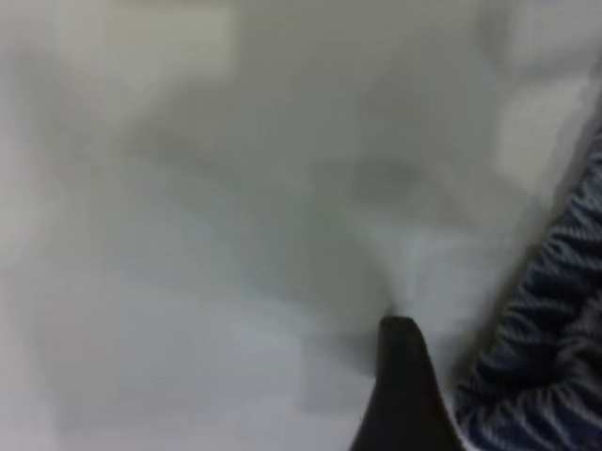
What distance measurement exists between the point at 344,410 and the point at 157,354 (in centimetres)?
4.5

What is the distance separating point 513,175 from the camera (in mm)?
114

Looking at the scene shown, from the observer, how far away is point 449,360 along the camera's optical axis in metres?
0.131

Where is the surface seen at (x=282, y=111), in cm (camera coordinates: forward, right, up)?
(10.4, -0.4, 2.2)

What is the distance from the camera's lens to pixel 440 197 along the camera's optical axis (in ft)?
0.375

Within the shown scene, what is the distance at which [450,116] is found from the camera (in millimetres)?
107

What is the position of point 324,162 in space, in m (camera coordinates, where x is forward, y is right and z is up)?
(0.108, 0.003, 0.013)

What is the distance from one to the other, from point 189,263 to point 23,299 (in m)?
0.033

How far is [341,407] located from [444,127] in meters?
0.068

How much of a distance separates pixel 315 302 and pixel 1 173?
64 mm

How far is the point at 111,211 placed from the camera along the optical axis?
0.354ft

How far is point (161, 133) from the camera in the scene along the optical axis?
103 mm

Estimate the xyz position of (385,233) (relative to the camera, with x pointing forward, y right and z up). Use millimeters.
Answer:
(116, 16, 0)

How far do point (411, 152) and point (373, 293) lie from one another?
0.031 m

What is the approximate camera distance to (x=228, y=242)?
11.3 centimetres

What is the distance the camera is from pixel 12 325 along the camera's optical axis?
0.379 ft

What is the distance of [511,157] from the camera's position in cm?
11.2
